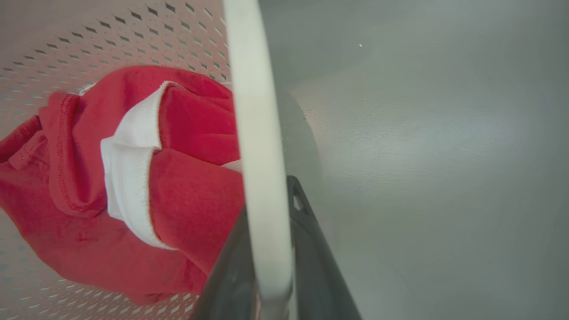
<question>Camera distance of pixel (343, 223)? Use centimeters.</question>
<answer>20.0 cm</answer>
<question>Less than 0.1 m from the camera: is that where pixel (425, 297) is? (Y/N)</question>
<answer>N</answer>
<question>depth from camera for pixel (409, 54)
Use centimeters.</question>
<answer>19.3 cm</answer>
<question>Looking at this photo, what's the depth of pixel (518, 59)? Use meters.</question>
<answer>0.174 m</answer>
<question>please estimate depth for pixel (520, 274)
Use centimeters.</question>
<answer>16.9 cm</answer>
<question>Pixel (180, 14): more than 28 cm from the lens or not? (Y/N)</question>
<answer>N</answer>
